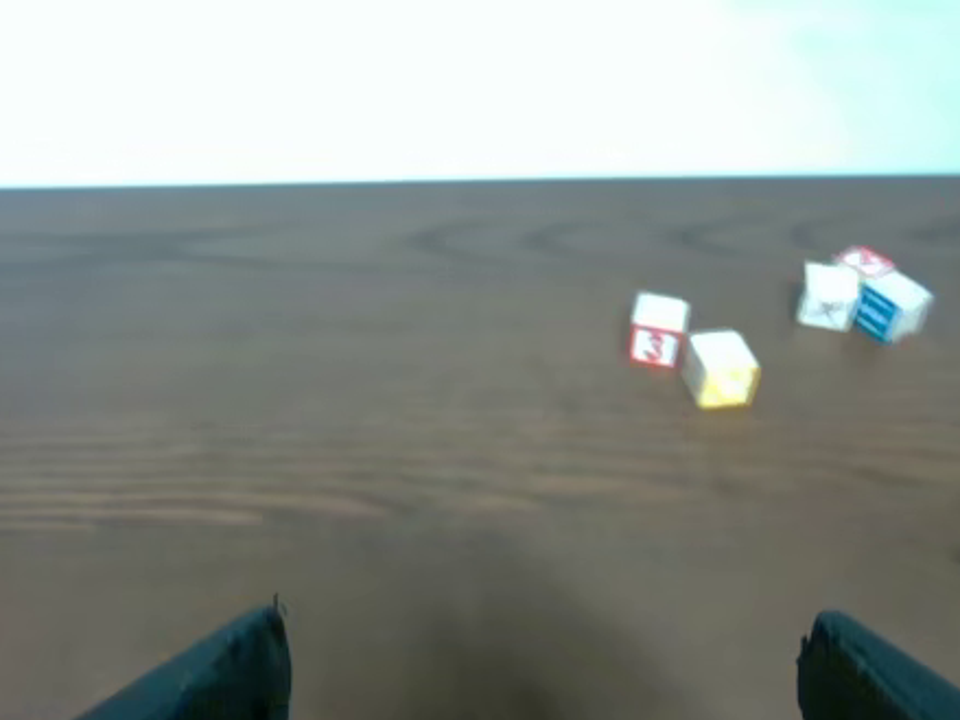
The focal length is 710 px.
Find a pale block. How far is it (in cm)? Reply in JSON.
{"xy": [832, 281], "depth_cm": 44.6}
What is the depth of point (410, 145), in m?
0.571
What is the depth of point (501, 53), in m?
0.529
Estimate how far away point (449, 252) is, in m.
0.517
